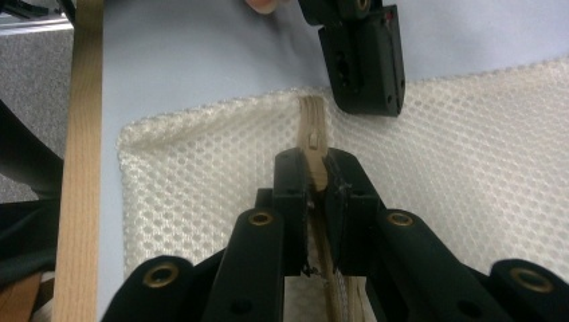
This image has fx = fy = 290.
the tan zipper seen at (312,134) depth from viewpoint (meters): 0.11
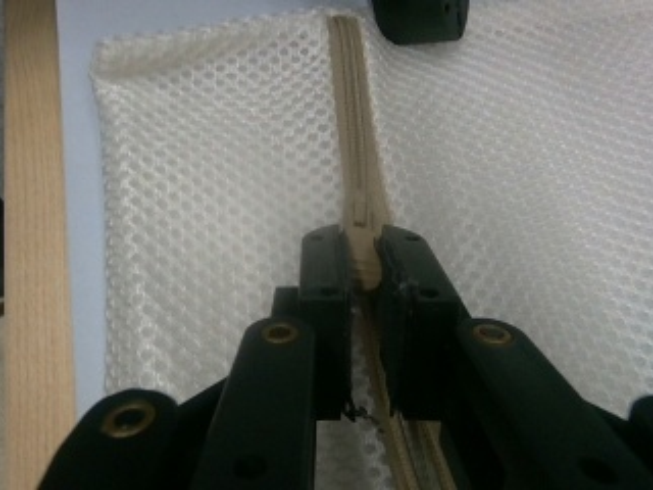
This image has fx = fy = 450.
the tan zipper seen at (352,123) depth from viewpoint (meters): 0.13
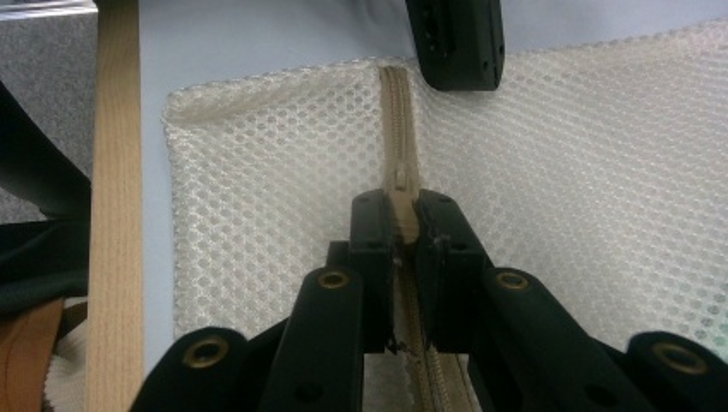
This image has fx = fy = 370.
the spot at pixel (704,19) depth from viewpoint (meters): 0.16
